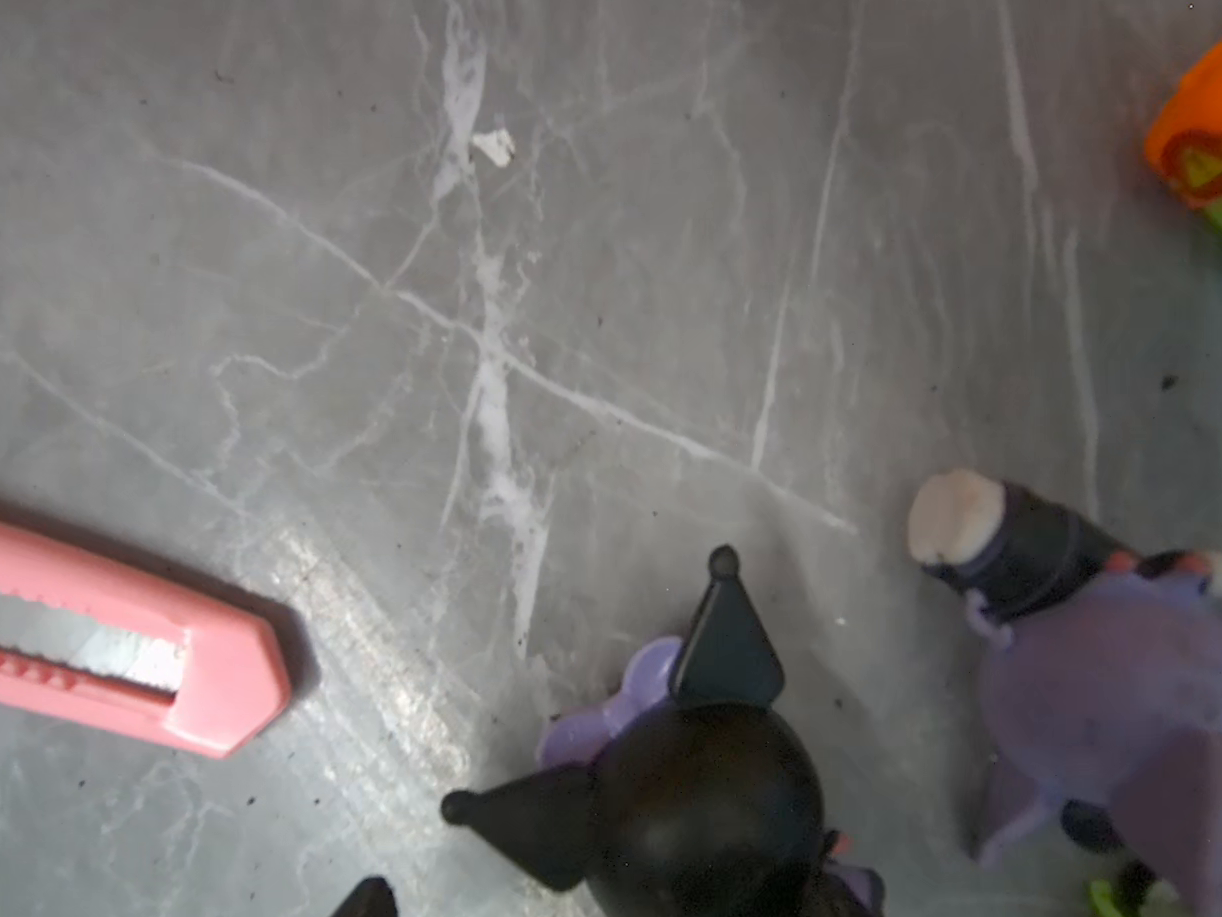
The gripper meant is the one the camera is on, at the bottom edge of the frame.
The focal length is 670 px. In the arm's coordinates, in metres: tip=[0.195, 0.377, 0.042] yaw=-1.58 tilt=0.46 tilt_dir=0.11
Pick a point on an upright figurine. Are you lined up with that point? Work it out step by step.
Upright figurine: at (706, 839)
Where the gripper would land: (590, 890)
Error right in the picture ≈ 0.016 m
Error up in the picture ≈ 0.010 m
Picture right, in the arm's axes = (cos(yaw), sin(yaw)) = (cos(-1.58), sin(-1.58)) = (-0.009, -1.000)
Picture up, in the arm's axes = (-sin(yaw), cos(yaw)) = (1.000, -0.009)
Move = error right * picture right + error up * picture up = 0.016 * (-0.009, -1.000) + 0.010 * (1.000, -0.009) = (0.010, -0.016) m
Goal = tip + move = (0.195, 0.377) + (0.010, -0.016) = (0.205, 0.361) m
Length of the move = sqrt(0.010^2 + (-0.016)^2) = 0.019 m
Lined up (within 0.02 m)? 0.019 < 0.02, so yes
